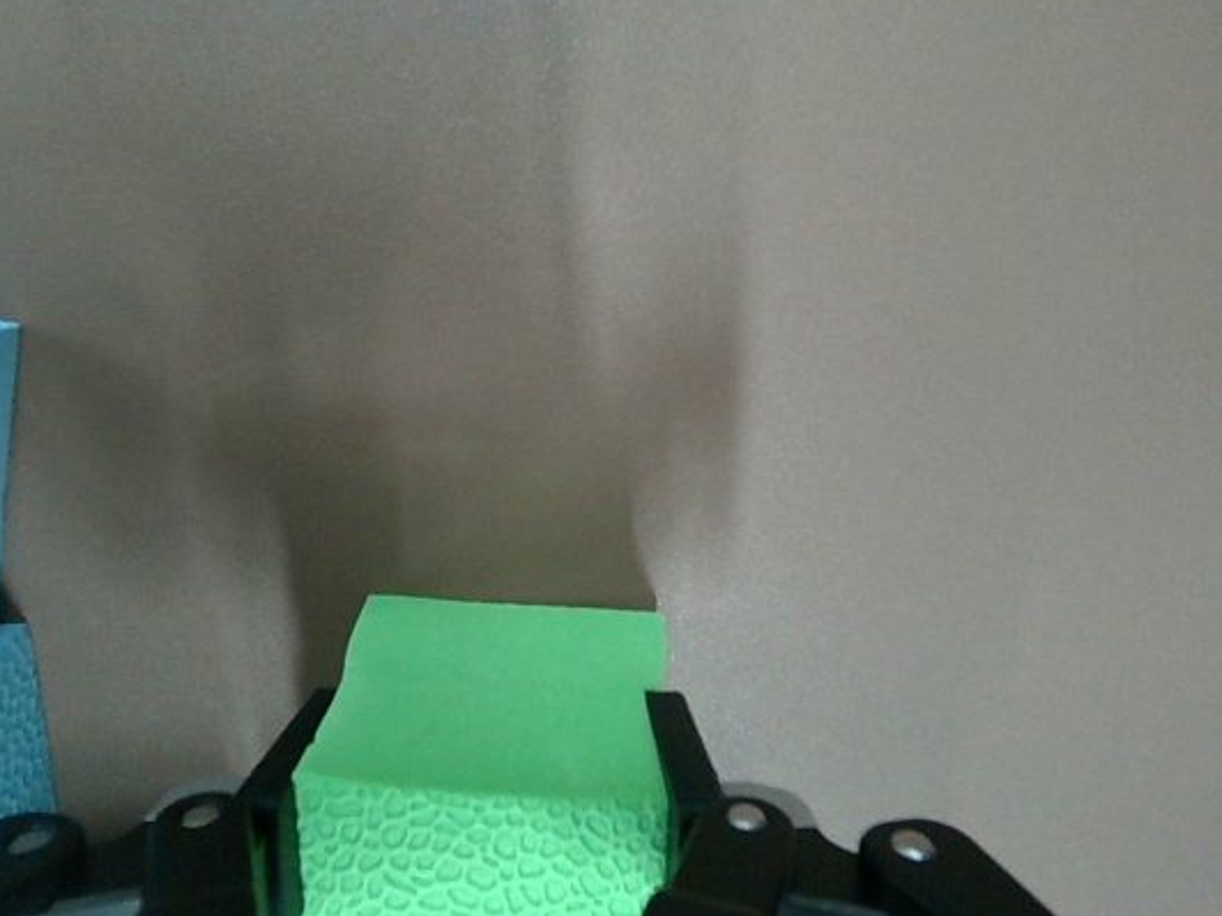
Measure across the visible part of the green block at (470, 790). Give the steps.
Physical size ≈ 5.1 cm
Edge pixels: (297, 782), (665, 801)
Size in the image = √((665 - 297)² + (801 - 782)²) = 368 px
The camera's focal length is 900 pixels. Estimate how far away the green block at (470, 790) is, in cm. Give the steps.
Distance = focal length × physical size / size in the image = 900 × 5.1 / 368 = 12.5 cm
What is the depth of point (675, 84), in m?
0.159
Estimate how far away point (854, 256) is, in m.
0.168
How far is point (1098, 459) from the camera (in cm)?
18.0
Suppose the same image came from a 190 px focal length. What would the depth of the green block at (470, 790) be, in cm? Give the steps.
Distance = focal length × physical size / size in the image = 190 × 5.1 / 368 = 2.6 cm
